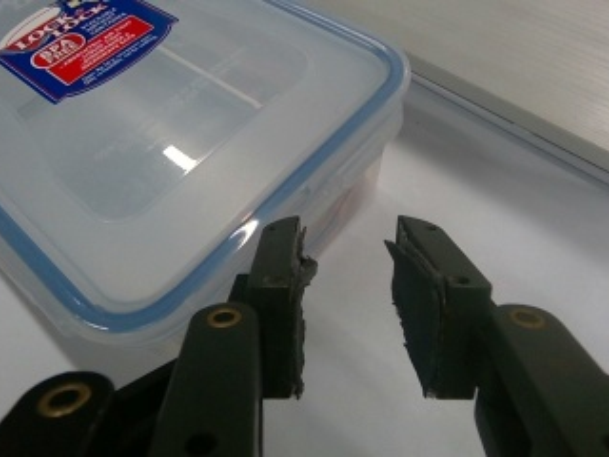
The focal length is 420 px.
| distance between the surface at (x=429, y=160) and the surface at (x=50, y=189) | 153 mm |
| distance camera to the surface at (x=469, y=385) | 76 mm |
| the container at (x=128, y=134) camera range | 129 mm |
| more distant of the surface at (x=455, y=71) / the surface at (x=48, y=79) | The surface at (x=455, y=71) |
| lens-to-surface at (x=50, y=189) distance | 120 mm |
| the surface at (x=556, y=238) observed depth | 169 mm |
| distance between the container at (x=128, y=134) and the surface at (x=48, y=79) | 39 mm |
| sensor-to-surface at (x=575, y=149) distance | 178 mm |
